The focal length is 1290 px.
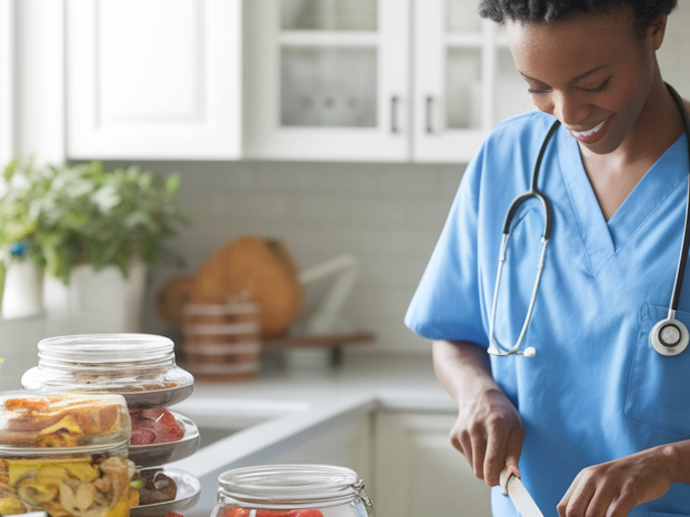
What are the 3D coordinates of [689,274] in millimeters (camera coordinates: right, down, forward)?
(434, 20, 1601)

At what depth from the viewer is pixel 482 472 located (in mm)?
1526

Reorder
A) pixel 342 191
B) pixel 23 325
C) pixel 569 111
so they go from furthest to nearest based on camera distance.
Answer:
pixel 342 191 > pixel 23 325 > pixel 569 111

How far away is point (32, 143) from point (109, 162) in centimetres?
30

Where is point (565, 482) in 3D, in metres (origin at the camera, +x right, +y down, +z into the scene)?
(0.29, 0.30, 1.69)

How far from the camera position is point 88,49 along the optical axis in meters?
3.37

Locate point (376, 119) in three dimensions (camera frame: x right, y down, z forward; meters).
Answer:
(0.08, -0.36, 3.32)

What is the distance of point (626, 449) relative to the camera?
5.36ft

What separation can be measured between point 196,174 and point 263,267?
1.47 ft

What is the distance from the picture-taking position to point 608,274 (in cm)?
166

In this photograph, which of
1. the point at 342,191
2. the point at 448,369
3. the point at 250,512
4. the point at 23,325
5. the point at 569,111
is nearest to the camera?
the point at 250,512

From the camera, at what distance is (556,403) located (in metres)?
1.69

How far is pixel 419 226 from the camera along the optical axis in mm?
3694

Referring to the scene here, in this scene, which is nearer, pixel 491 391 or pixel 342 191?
pixel 491 391

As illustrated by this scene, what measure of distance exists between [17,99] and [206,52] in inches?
21.6

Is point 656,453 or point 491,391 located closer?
point 656,453

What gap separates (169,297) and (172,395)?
2.27 m

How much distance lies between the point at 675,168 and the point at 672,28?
6.31ft

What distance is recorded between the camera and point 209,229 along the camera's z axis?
382cm

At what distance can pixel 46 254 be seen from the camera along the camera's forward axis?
3.21 m

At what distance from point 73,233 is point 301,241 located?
76cm

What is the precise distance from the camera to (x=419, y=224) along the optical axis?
3.69 meters
